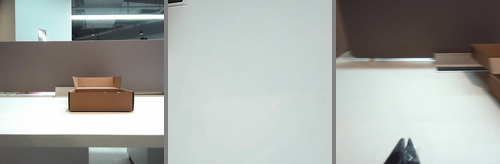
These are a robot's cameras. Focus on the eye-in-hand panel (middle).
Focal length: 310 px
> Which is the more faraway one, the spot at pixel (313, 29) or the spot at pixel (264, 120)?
My answer is the spot at pixel (313, 29).
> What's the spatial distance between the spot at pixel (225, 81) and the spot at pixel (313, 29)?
About 0.168 m, straight-line.
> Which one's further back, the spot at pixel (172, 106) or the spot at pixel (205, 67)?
I'd go with the spot at pixel (205, 67).
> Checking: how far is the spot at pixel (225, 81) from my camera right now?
It's 0.381 m away.
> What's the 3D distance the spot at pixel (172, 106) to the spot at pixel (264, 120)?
Approximately 0.109 m.
